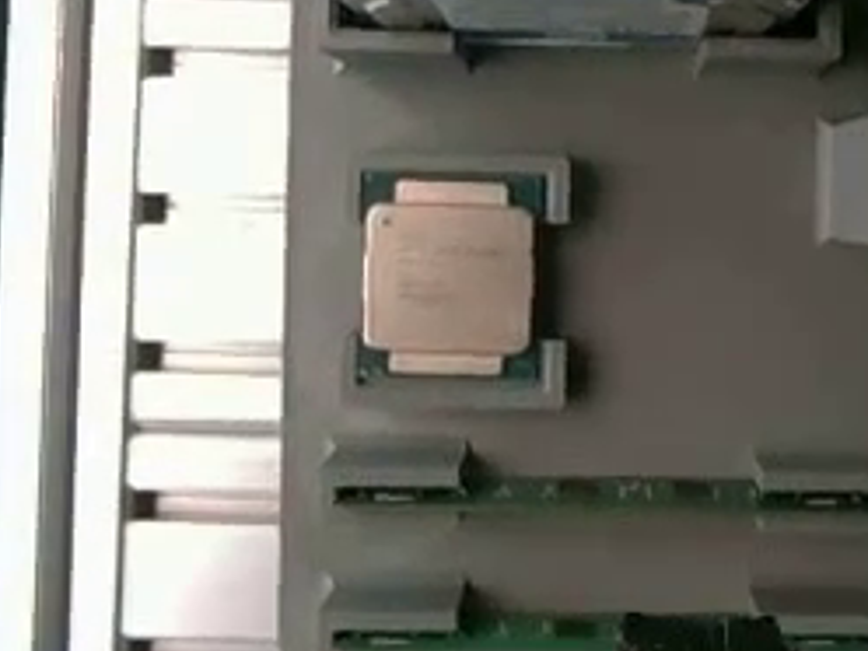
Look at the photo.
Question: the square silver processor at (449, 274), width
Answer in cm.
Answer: My estimate is 4.3 cm.

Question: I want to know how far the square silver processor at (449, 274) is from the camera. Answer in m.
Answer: 0.351 m, roughly.

